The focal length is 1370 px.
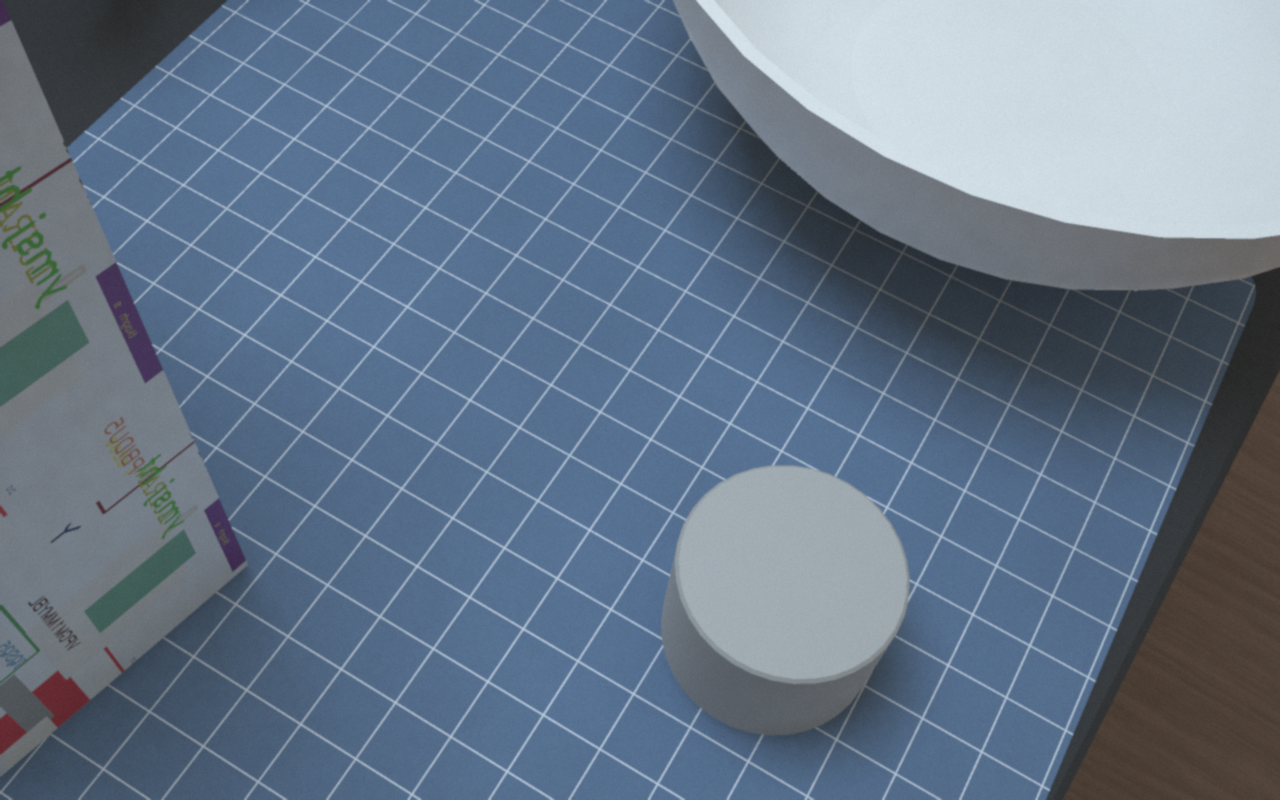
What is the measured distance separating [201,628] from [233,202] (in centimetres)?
10.2

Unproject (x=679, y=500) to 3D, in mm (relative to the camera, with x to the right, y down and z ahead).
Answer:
(8, 20, 279)

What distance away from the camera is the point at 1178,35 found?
349 mm

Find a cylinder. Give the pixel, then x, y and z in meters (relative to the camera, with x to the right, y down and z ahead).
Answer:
[782, 598], at (0.025, 0.034, 0.237)

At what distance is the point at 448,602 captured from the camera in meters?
0.265

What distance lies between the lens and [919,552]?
277mm

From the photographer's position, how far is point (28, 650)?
0.223 metres

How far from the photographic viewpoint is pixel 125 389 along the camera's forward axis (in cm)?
19.9

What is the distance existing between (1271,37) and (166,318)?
10.63 inches

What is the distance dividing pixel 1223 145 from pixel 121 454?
260 millimetres

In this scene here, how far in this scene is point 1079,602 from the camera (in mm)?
274

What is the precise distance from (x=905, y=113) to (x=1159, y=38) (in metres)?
0.074

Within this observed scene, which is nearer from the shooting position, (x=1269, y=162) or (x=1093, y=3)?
(x=1269, y=162)

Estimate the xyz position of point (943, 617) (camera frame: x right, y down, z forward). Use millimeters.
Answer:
(60, 43, 270)

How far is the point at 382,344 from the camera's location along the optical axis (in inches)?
11.54

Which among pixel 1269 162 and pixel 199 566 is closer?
pixel 199 566

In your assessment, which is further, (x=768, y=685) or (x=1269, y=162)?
(x=1269, y=162)

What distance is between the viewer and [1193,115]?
1.103 feet
